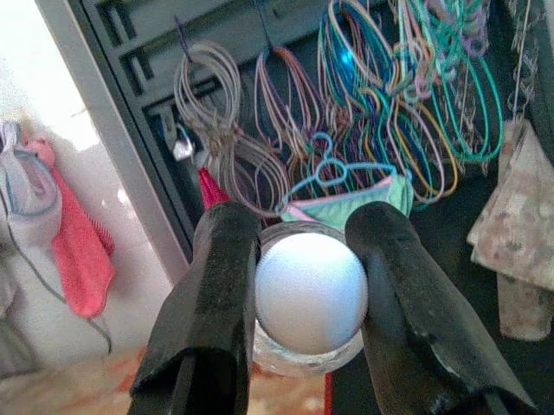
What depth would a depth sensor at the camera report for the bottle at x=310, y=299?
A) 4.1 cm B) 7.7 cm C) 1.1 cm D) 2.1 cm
B
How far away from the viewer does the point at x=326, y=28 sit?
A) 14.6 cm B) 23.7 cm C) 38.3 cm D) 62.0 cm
D
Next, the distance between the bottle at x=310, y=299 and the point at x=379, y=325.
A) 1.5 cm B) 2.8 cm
A
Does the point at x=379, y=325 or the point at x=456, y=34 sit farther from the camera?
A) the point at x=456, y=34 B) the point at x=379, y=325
A
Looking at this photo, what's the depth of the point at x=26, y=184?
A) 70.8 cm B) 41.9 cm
A
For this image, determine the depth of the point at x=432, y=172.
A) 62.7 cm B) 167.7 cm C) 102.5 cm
A
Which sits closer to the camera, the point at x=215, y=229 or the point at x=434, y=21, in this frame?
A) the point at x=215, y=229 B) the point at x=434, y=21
A
